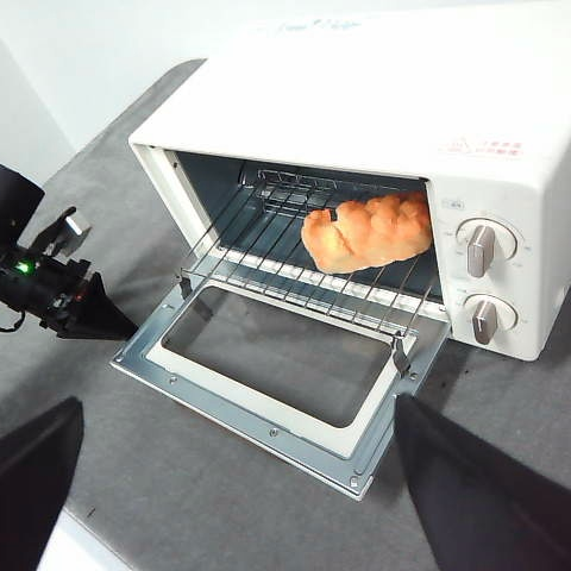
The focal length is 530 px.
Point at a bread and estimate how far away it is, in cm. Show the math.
Position in the image: (386, 231)
Opposite edges: (360, 203), (374, 266)
Apparent size = √((374 - 360)² + (266 - 203)²) = 65 px
Real size ≈ 5.4 cm
Distance from the camera = focal length · real size / apparent size = 530 · 5.4 / 65 = 44.0 cm
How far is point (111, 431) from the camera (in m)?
0.549
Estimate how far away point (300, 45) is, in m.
0.513
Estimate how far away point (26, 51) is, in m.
1.393
